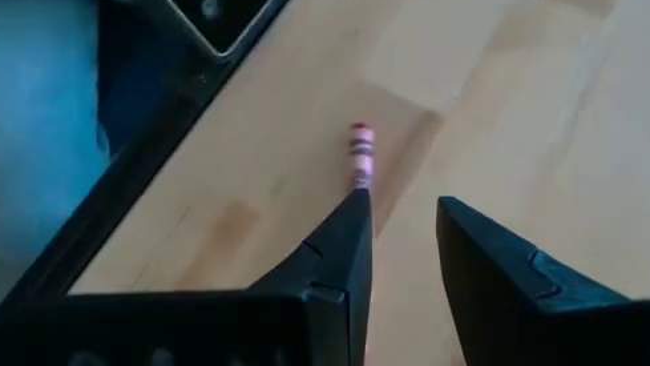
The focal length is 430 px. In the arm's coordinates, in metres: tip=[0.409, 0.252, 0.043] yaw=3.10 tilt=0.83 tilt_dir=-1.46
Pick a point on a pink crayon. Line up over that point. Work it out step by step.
Pink crayon: at (360, 145)
Going straight down, the gripper lands at: (425, 250)
Gap right in the image ≈ -0.024 m
Gap up in the image ≈ 0.040 m
Image right, in the arm's axes = (cos(yaw), sin(yaw)) = (cos(3.10), sin(3.10)) = (-0.999, 0.042)
Image up, in the arm's axes = (-sin(yaw), cos(yaw)) = (-0.042, -0.999)
Move = gap right · image right + gap up · image up = -0.024 · (-0.999, 0.042) + 0.040 · (-0.042, -0.999) = (0.022, -0.041) m
Target = tip + move = (0.409, 0.252) + (0.022, -0.041) = (0.431, 0.211) m
Length of the move = √(0.022² + (-0.041)²) = 0.047 m
Lined up before moving (within 0.02 m)? 0.047 ≥ 0.02, so no
